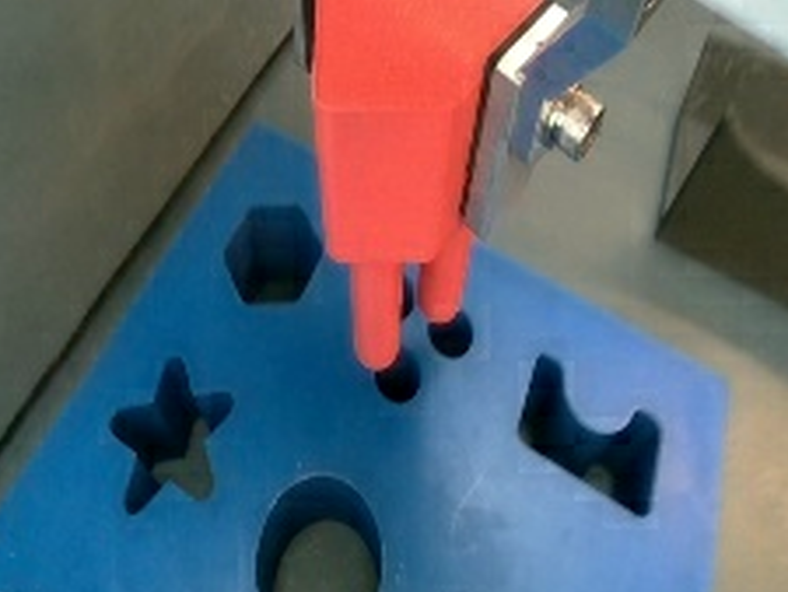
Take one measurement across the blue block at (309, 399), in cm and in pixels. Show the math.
Real span: about 25.7 cm
Edges: (75, 399), (723, 399)
Span in the image = 723 - 75 = 648 px
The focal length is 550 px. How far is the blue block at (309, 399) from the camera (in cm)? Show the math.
Depth = focal length * real span / span in the image = 550 * 25.7 / 648 = 21.8 cm
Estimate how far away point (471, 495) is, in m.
0.200
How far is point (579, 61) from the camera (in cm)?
10.5
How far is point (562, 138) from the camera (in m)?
0.118
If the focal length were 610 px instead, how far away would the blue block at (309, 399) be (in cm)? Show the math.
Depth = focal length * real span / span in the image = 610 * 25.7 / 648 = 24.2 cm
